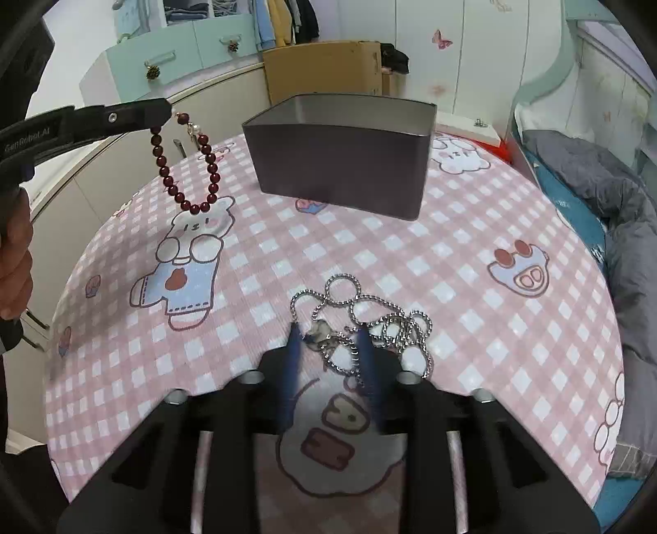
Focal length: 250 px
**Is pixel (326, 91) set back farther from the camera than pixel (176, 176)? (Y/N)**
Y

**How far does pixel (326, 91) sit from pixel (435, 256)?**
98.4 centimetres

**how far between pixel (263, 251) and pixel (381, 226)**
8.5 centimetres

**At what distance from the camera does pixel (381, 226) appear?**
17.8 centimetres

**For this image, determine the depth of pixel (263, 251).**
17.4 centimetres

